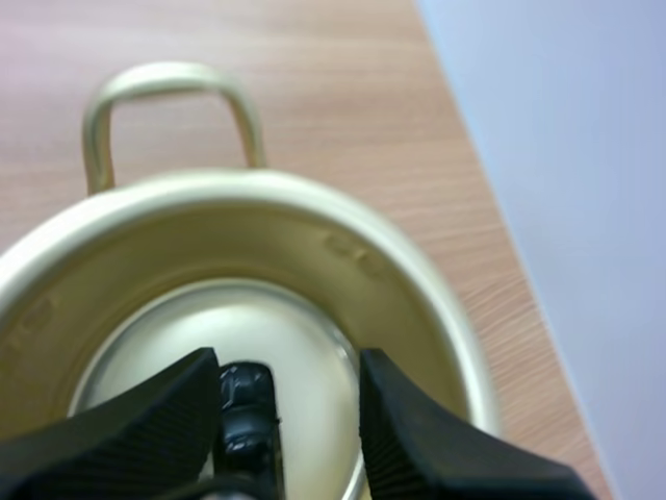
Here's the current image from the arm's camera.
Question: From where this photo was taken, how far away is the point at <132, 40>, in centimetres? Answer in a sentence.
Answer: It's 21.8 centimetres away.

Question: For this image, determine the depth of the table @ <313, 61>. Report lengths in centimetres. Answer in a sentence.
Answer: That's 25.5 centimetres.

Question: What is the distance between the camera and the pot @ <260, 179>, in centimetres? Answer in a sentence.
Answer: That's 13.7 centimetres.

